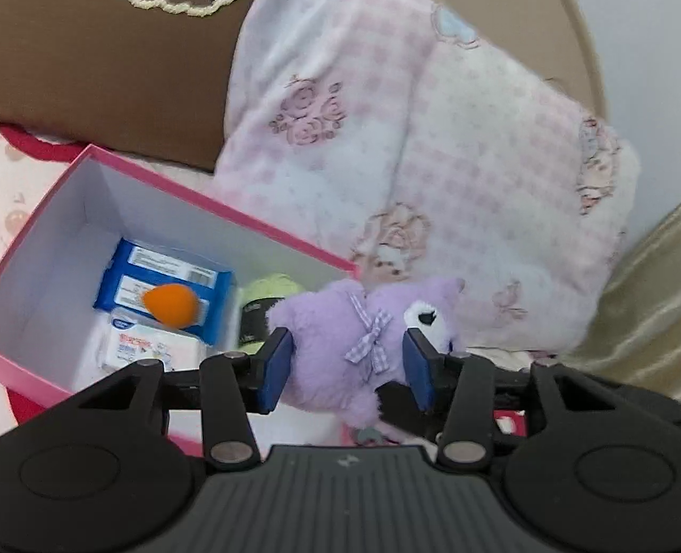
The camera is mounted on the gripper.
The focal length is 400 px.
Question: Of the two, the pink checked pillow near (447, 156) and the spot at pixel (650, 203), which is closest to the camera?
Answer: the pink checked pillow near (447, 156)

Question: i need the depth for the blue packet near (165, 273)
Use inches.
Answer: 14.2 inches

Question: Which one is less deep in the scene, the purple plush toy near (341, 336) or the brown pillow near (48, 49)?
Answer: the purple plush toy

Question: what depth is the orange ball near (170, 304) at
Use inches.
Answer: 12.7 inches

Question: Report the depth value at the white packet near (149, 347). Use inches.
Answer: 11.3 inches

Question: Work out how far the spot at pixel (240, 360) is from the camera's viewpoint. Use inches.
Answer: 4.1 inches

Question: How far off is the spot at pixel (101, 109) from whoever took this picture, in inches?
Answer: 13.9 inches

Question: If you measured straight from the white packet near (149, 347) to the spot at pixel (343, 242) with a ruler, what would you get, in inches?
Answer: 8.8 inches

